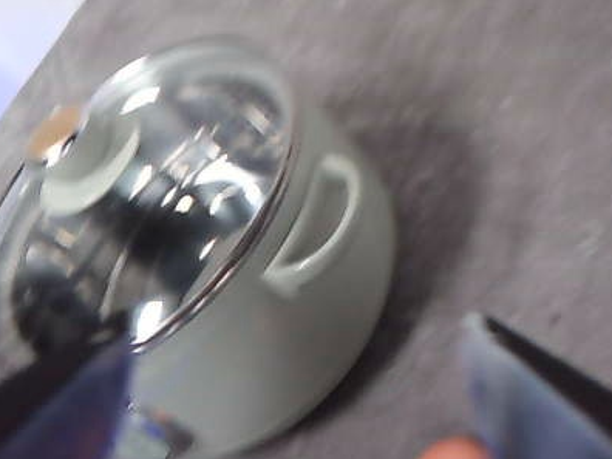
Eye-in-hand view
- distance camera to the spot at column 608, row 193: 40 cm
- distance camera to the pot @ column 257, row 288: 33 cm
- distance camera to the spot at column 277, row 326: 35 cm
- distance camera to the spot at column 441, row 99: 51 cm
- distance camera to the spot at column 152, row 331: 32 cm
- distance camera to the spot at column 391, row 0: 60 cm
